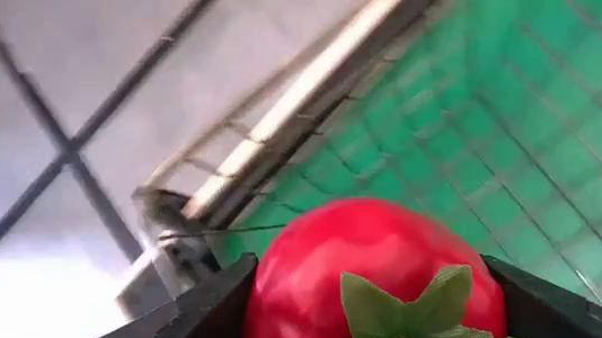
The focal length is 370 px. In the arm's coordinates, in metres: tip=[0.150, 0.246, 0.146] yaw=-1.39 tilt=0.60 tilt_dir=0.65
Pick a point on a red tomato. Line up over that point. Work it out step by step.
Red tomato: pixel (373, 304)
Going straight down, the gripper lands at: (369, 269)
Offset right in the picture ≈ 0.009 m
Offset up in the picture ≈ -0.007 m
Picture right, in the arm's axes = (cos(yaw), sin(yaw)) = (cos(-1.39), sin(-1.39)) = (0.180, -0.984)
Picture up, in the arm's axes = (-sin(yaw), cos(yaw)) = (0.984, 0.180)
Move = offset right × picture right + offset up × picture up = 0.009 × (0.180, -0.984) + (-0.007) × (0.984, 0.180) = (-0.005, -0.010) m
Goal = tip + move = (0.150, 0.246) + (-0.005, -0.010) = (0.145, 0.236) m
Distance to move = √((-0.005)² + (-0.010)²) = 0.011 m
Lined up already (within 0.02 m)? 0.011 < 0.02, so yes
